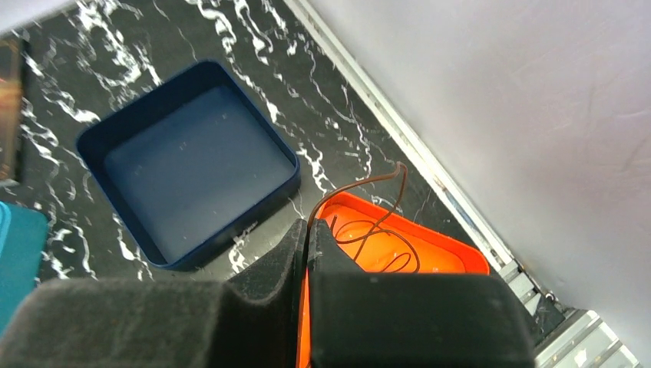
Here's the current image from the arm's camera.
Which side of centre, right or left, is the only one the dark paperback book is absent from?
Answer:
Right.
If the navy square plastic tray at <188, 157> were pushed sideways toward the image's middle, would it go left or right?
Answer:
Right.
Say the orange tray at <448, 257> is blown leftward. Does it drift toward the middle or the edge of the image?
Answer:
The middle.
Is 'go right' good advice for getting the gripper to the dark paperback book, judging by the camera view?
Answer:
No.
